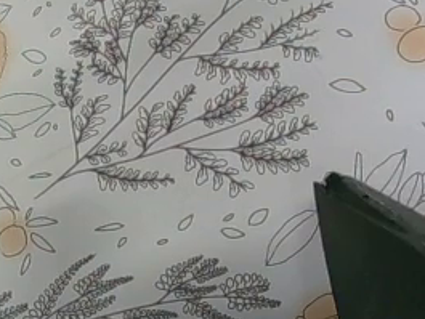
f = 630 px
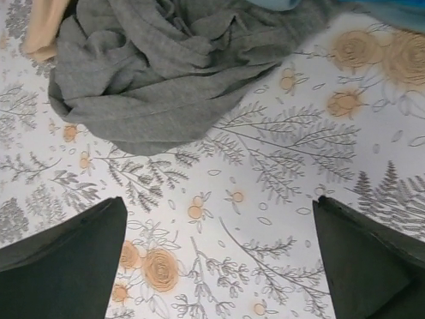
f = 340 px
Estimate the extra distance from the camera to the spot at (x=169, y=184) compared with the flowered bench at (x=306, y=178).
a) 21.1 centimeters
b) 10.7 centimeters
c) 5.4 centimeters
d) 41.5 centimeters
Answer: c
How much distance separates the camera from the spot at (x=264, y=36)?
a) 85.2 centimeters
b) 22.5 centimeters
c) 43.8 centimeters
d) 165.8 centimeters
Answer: b
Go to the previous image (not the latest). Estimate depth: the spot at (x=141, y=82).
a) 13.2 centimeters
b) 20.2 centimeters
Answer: b
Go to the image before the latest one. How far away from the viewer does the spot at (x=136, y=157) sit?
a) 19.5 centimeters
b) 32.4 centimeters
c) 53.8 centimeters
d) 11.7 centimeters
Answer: a
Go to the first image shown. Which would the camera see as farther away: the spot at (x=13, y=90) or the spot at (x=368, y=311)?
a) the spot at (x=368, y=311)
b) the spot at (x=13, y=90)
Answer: b
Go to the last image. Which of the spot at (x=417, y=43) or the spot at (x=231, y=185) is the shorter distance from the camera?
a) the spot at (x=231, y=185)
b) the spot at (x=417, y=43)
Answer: b
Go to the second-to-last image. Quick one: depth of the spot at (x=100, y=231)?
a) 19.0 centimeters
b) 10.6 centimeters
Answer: a
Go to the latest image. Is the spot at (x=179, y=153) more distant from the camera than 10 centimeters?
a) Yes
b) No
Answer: a
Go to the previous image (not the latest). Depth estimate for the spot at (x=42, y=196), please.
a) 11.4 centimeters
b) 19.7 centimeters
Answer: b
